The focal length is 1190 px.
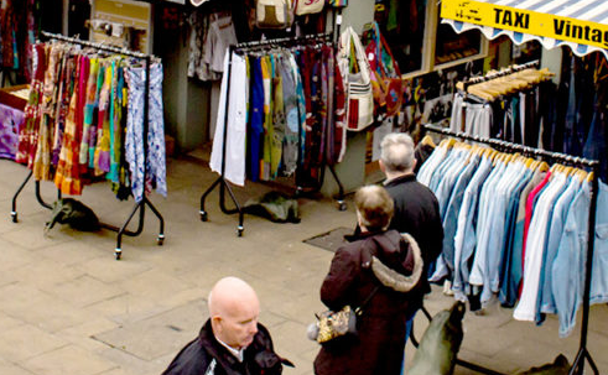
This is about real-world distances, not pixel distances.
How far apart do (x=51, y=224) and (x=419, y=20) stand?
486 cm

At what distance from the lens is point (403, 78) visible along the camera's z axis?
12794 mm

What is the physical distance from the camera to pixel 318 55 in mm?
11049

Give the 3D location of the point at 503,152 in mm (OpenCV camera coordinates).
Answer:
(1289, -224, 7700)

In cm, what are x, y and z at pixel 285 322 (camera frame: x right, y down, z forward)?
(-14, 102, 899)

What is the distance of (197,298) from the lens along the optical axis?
9394 mm

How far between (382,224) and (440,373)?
1.88 meters

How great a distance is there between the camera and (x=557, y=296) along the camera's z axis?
7.33 m

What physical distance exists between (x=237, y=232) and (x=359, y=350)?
465cm

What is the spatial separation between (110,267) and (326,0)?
3.31 metres

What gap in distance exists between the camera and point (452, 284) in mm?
7784

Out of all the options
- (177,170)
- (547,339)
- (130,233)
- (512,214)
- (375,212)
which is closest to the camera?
(375,212)

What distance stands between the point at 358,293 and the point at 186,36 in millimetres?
6930

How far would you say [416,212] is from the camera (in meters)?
7.02

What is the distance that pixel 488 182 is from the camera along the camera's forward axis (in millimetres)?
7488

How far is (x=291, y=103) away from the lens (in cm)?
1080

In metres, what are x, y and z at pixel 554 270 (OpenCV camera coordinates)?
(1.54, 0.51, 7.30)

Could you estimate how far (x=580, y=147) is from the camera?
31.1ft

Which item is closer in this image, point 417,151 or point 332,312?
point 332,312

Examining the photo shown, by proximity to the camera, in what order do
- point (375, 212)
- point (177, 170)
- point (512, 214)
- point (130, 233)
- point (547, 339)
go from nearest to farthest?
1. point (375, 212)
2. point (512, 214)
3. point (547, 339)
4. point (130, 233)
5. point (177, 170)

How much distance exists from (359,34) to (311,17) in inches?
19.5

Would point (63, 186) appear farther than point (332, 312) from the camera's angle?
Yes

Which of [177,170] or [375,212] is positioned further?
[177,170]
